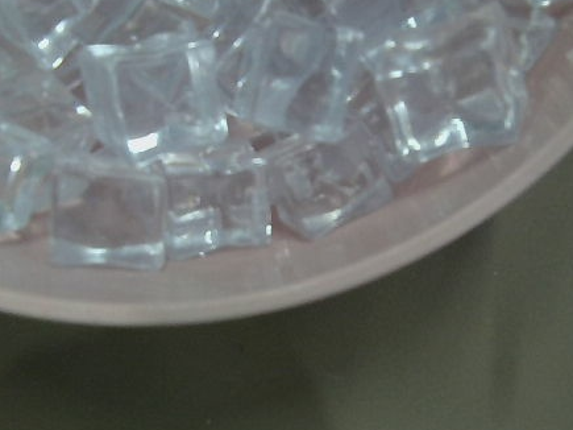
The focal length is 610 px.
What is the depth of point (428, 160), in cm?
12.4
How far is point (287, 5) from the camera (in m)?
0.140
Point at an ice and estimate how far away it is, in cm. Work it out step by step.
Position in the image: (108, 207)
Endpoints: (52, 213), (162, 219)
Apparent span = √((162 - 52)² + (219 - 213)²) = 110 px
Real span ≈ 2.2 cm
Depth = focal length · real span / apparent span = 610 · 2.2 / 110 = 12.2 cm
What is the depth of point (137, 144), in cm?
13.2
